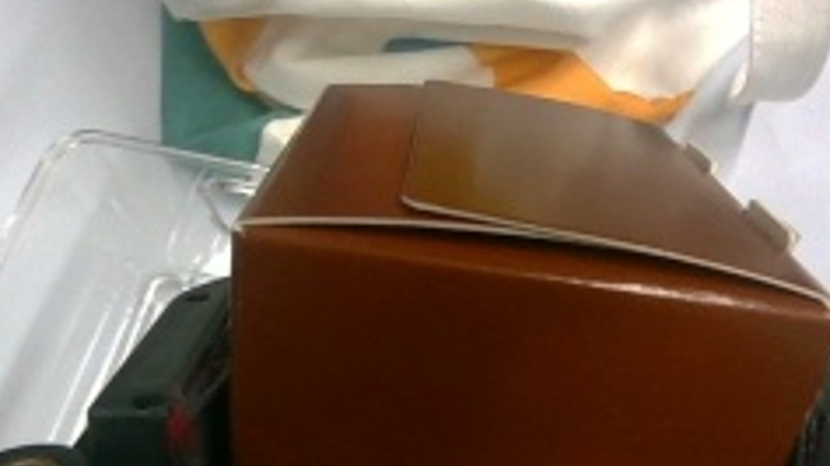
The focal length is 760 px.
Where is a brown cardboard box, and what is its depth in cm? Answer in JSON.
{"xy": [534, 334], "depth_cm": 6.8}
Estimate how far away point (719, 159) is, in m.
0.275
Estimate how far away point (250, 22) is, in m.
0.251
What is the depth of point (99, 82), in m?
0.300
